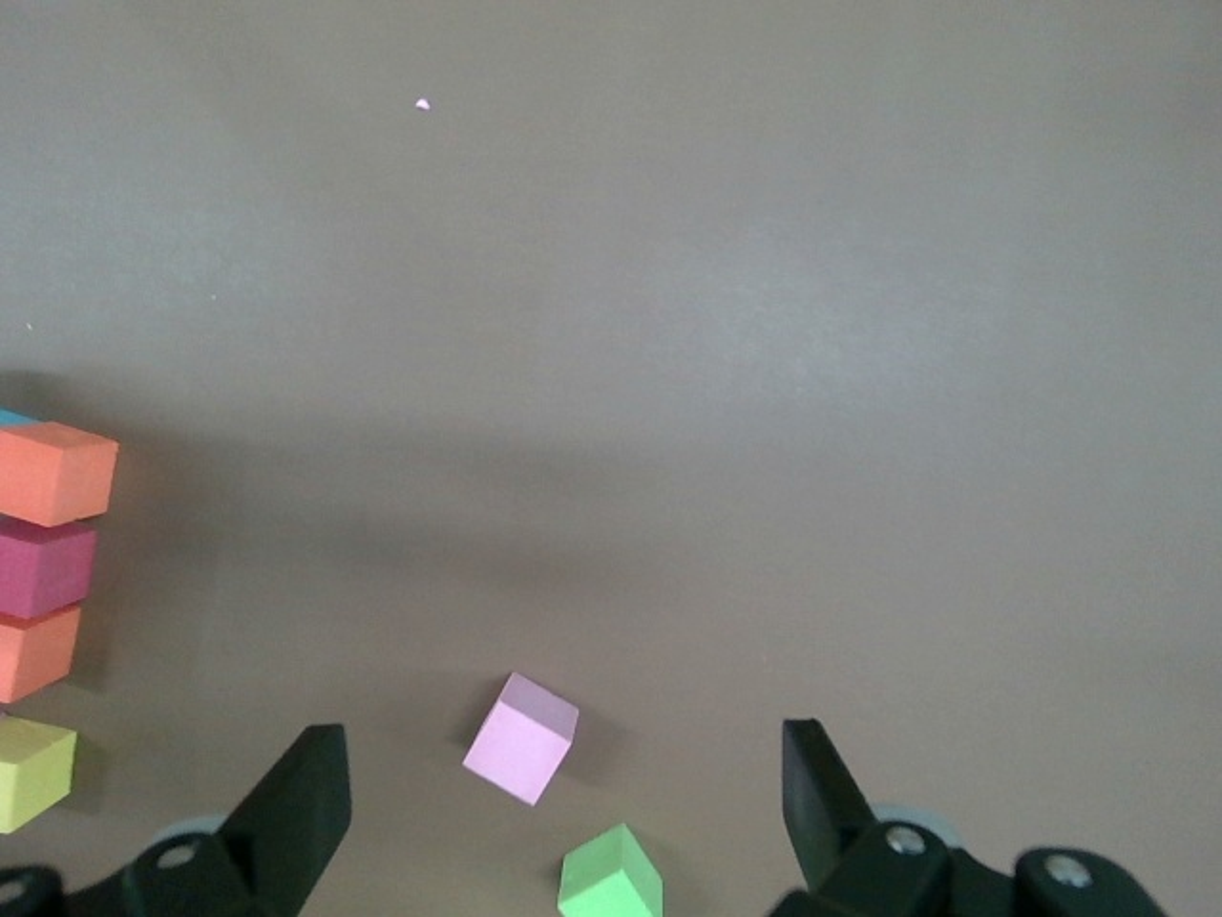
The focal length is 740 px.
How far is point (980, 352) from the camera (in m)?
0.55
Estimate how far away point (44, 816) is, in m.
0.65
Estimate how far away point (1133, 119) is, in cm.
52.2
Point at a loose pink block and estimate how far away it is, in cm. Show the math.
Position in the image: (522, 736)
Edge pixels: (498, 785), (550, 692)
Apparent size = √((550 - 498)² + (785 - 692)²) = 107 px
Real size ≈ 7.8 cm
Distance from the camera = focal length · real size / apparent size = 740 · 7.8 / 107 = 53.9 cm
